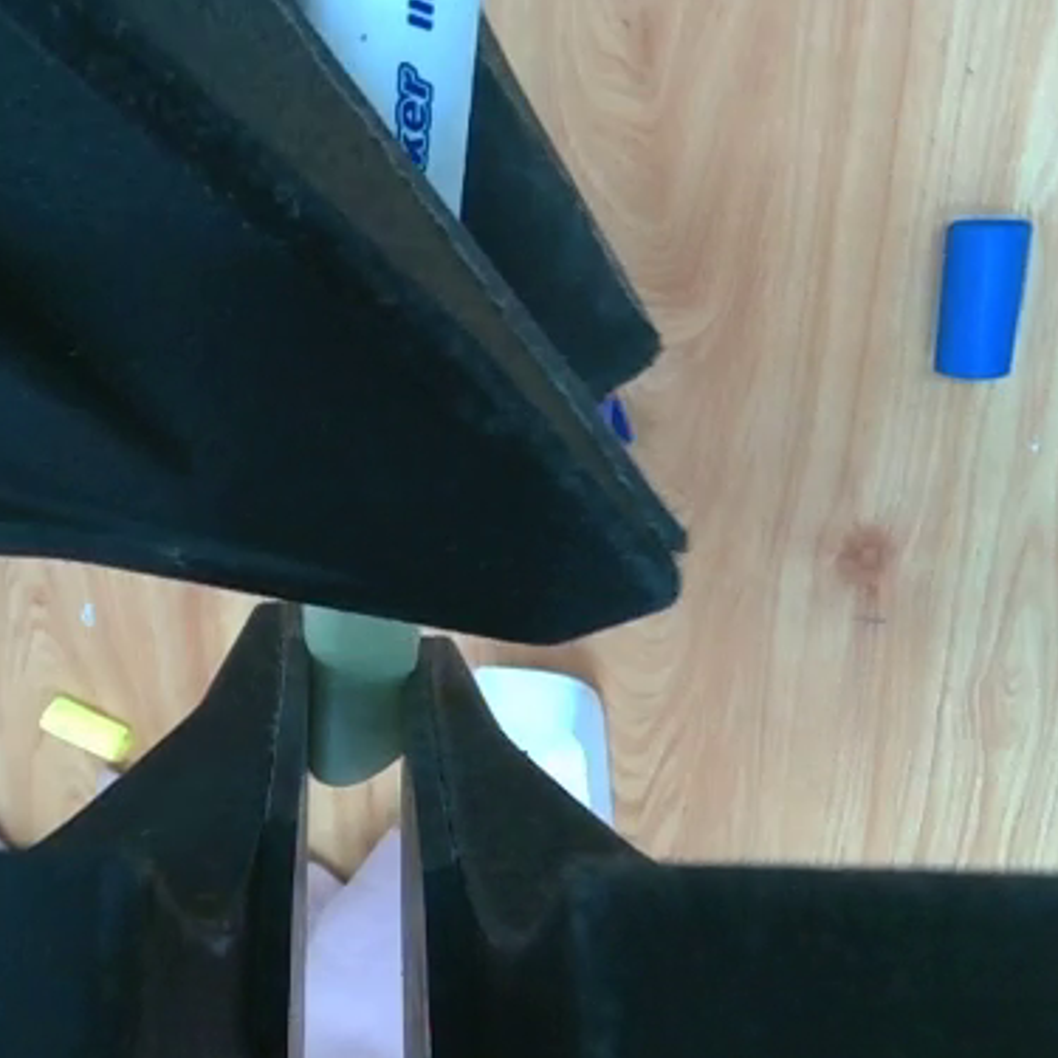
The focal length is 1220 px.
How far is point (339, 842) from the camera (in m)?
0.39
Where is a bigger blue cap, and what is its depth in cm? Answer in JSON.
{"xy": [988, 246], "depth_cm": 24.0}
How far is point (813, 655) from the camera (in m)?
0.30
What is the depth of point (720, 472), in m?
0.29
